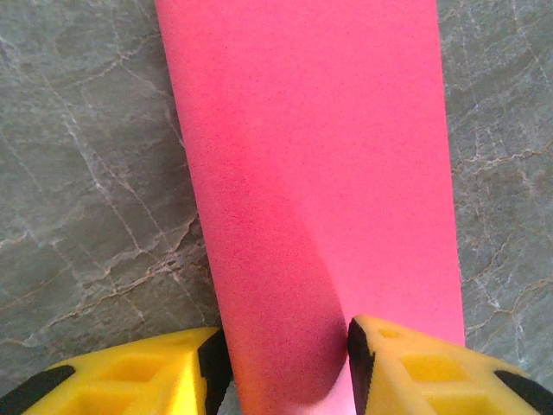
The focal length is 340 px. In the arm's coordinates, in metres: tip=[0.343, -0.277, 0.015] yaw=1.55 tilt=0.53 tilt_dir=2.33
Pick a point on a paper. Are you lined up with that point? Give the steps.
Paper: pixel (320, 156)
Spot straight below the gripper: (276, 334)
Gap right in the image ≈ 0.012 m
Gap up in the image ≈ 0.049 m
Image right, in the arm's axes = (cos(yaw), sin(yaw)) = (cos(1.55), sin(1.55)) = (0.021, 1.000)
Image up, in the arm's axes = (-sin(yaw), cos(yaw)) = (-1.000, 0.021)
Move = gap right · image right + gap up · image up = 0.012 · (0.021, 1.000) + 0.049 · (-1.000, 0.021) = (-0.049, 0.013) m
Target = tip + move = (0.343, -0.277) + (-0.049, 0.013) = (0.294, -0.264) m
Distance to move = √((-0.049)² + 0.013²) = 0.051 m
Lined up (within 0.02 m)? 0.051 ≥ 0.02, so no
